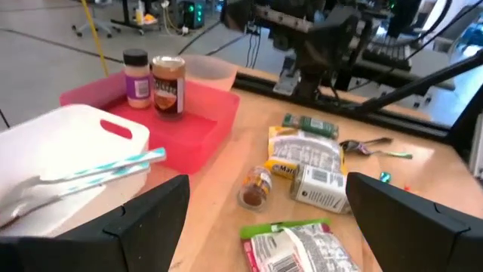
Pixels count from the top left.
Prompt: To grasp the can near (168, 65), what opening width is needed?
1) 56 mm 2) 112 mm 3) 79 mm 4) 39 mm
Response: 1

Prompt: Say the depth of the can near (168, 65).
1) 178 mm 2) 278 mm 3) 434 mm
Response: 3

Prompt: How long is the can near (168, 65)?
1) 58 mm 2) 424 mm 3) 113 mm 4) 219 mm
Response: 3

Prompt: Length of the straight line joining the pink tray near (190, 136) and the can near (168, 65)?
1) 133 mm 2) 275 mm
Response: 1

